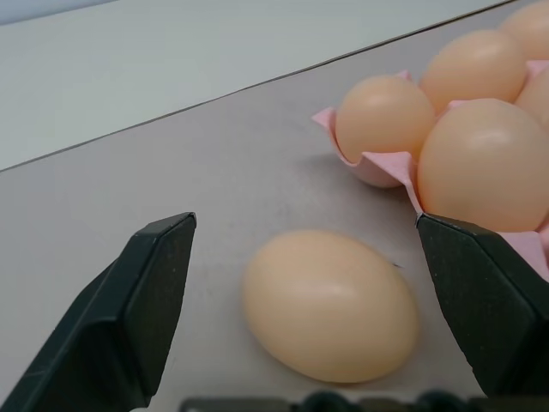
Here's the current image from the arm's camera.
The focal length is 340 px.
Judging by eye, pixel (x=63, y=137) is 20.2 centimeters from the camera.
Pixel (x=308, y=66) has a depth from the camera of 23.9 centimeters.
Along the camera's viewing axis, pixel (x=292, y=82) is 22.6 centimeters out.
Of pixel (x=207, y=301) and pixel (x=330, y=248), the camera is closer to pixel (x=330, y=248).
The depth of pixel (x=256, y=263) is 9.5 centimeters.
Pixel (x=230, y=184) is at a depth of 16.1 centimeters.
The estimated distance from pixel (x=256, y=263) to pixel (x=207, y=301) is 3.4 centimeters.
